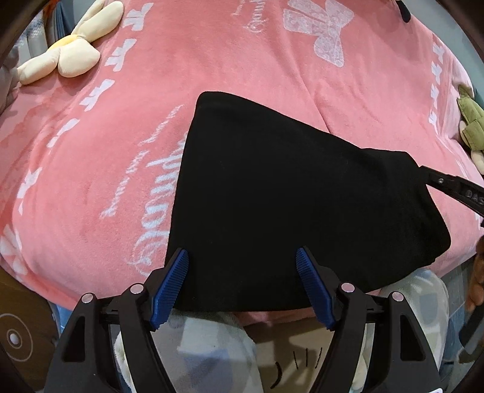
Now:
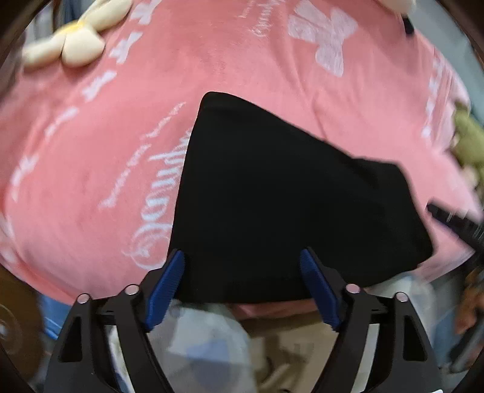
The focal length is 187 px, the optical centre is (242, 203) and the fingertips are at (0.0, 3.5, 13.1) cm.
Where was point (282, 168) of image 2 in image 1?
[280, 166]
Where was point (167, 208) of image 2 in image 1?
[166, 214]
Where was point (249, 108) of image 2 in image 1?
[247, 105]
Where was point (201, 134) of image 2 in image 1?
[197, 135]
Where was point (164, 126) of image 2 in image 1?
[161, 130]
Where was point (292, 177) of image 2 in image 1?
[292, 175]
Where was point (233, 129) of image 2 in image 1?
[228, 128]
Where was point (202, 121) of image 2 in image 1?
[198, 121]
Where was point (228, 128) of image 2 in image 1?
[222, 127]
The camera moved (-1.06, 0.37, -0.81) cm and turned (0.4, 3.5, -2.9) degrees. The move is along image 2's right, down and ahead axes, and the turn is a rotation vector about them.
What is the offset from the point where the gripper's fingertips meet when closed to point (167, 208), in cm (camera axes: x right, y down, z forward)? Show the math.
Match in image 1: (166, 214)
Lens distortion: small
With the camera's turn undone = (166, 214) rotated by (-0.4, -3.5, 2.9) degrees = (152, 211)
Shift in x = 152 − 167 = -15 px
Pixels from centre = 152 − 242 = -90 px
Depth = (focal length × move right − pixels from centre × move ahead) ÷ shift = (187 × (-1.06) − (-90) × (-0.81)) ÷ (-15) = (-198.22 − 72.9) ÷ (-15) = -271.12 ÷ (-15) = 18.1 cm
Right of the camera ≈ -7.7 cm
Down from the camera ≈ 0.5 cm
Offset = (right, down, depth) − fingertips = (-7.7, 0.5, 18.1) − (0.0, 3.5, 13.1) = (-7.7, -3.0, 5.0) cm
Between the fingers? no
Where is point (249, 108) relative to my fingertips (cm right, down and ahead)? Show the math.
Match in image 1: (247, 105)
Lens distortion: too large to triangulate
Estimated depth ≈ 20.5 cm
Right of the camera ≈ 0.9 cm
Down from the camera ≈ -11.5 cm
Offset = (right, down, depth) − fingertips = (0.9, -11.5, 20.5) − (0.0, 3.5, 13.1) = (0.9, -15.0, 7.4) cm
Between the fingers? no
